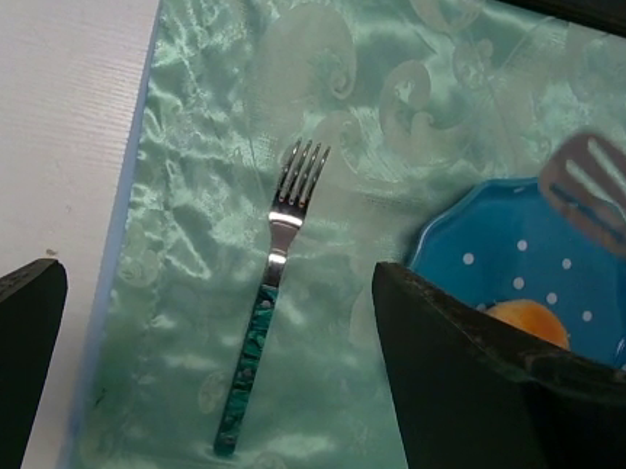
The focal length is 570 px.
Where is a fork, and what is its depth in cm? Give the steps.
Pixel: (302, 166)
Endpoints: (213, 449), (311, 143)
Apparent size = sqrt((311 - 213)^2 + (449 - 143)^2) = 321 px
Actual size: about 21.3 cm
Depth = focal length * actual size / apparent size = 570 * 21.3 / 321 = 37.8 cm
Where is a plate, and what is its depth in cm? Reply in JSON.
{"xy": [500, 246], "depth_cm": 39.6}
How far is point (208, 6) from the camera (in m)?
0.376
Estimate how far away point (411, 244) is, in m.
0.393
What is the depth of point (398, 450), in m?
0.389
